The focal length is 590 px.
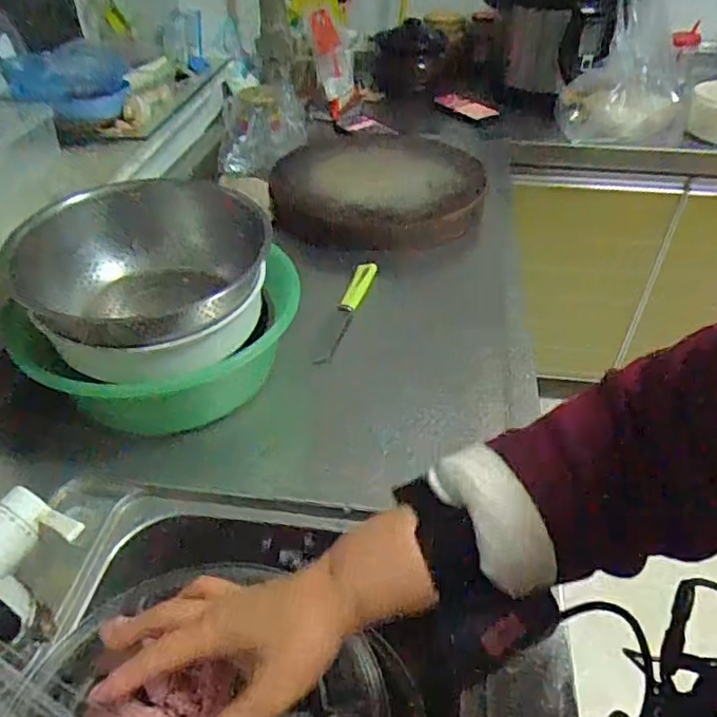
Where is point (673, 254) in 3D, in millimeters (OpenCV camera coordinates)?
(665, -219, 1245)

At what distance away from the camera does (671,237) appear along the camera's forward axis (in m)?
1.218

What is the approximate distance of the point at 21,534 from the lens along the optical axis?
404 millimetres

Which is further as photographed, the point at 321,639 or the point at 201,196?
the point at 201,196

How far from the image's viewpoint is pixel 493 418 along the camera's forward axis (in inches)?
23.45

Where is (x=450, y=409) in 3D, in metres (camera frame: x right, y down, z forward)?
(0.095, 0.053, 0.608)

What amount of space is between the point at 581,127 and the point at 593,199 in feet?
0.587

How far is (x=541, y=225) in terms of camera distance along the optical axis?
1.232 metres

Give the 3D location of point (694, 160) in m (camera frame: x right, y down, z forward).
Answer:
(0.630, -0.371, 1.105)

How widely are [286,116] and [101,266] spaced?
64.4 cm

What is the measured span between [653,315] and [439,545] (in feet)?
3.925

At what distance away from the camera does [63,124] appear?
0.694 meters

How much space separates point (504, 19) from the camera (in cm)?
110.8

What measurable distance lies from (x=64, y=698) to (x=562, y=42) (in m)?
1.243

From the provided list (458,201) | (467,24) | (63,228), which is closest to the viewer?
(63,228)

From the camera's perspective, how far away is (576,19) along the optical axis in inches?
42.09

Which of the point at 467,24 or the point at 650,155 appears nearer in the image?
the point at 650,155

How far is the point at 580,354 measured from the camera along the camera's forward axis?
1.520 metres

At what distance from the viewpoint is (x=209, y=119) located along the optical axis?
103.0 cm

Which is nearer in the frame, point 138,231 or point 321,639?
point 321,639

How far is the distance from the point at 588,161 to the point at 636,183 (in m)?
0.114

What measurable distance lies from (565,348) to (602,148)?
56.4cm

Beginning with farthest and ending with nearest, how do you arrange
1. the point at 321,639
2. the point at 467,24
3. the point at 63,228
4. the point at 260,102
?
the point at 467,24 > the point at 260,102 > the point at 63,228 > the point at 321,639
